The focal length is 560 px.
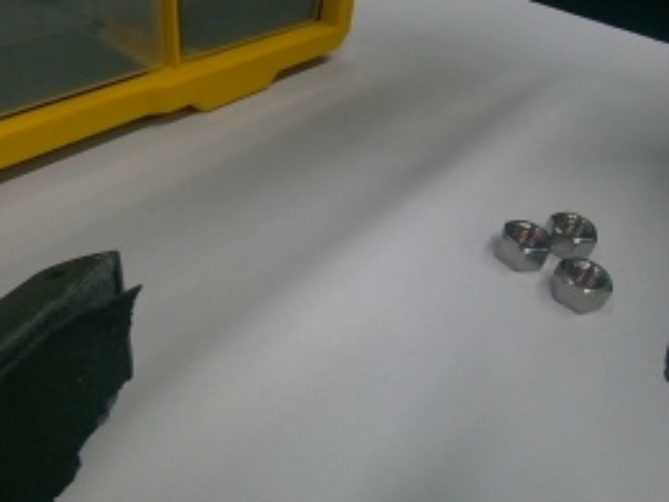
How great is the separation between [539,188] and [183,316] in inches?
7.74

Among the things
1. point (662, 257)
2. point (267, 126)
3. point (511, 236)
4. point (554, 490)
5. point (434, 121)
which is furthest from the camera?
point (434, 121)

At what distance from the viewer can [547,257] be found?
9.87 inches

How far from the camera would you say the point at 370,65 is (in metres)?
0.378

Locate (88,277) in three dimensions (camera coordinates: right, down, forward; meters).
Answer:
(-0.035, 0.004, 0.081)

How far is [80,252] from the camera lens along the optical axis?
0.215 metres

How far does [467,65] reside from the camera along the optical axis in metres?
0.402

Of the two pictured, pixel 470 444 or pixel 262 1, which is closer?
pixel 470 444

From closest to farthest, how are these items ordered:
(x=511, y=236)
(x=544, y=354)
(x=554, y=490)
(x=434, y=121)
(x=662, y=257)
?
(x=554, y=490) < (x=544, y=354) < (x=511, y=236) < (x=662, y=257) < (x=434, y=121)

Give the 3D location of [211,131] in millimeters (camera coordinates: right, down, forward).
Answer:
(-64, -62, 290)

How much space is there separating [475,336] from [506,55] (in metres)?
0.298

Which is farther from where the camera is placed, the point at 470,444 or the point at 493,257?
the point at 493,257

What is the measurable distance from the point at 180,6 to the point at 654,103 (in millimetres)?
336

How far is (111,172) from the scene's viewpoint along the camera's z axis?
25.4 centimetres

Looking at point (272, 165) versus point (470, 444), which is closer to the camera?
point (470, 444)

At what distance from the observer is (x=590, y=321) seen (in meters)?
0.226

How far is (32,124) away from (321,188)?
0.127 meters

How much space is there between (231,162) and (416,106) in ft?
0.433

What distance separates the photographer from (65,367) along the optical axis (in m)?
0.076

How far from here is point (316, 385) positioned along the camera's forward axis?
0.187 meters

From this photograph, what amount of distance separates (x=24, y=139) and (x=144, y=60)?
0.070 metres

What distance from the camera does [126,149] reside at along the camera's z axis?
269mm

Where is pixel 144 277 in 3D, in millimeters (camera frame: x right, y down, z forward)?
(-71, 10, 211)
